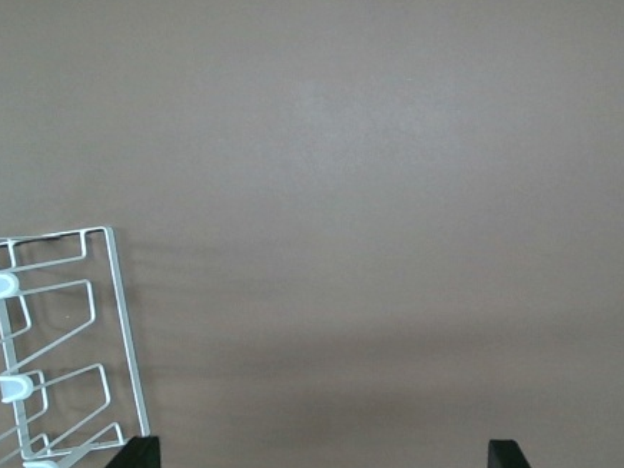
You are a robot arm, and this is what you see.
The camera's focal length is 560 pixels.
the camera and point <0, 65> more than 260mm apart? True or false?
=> true
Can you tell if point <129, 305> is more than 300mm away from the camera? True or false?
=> true
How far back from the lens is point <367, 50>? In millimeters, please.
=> 561mm
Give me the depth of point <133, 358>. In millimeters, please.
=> 601mm
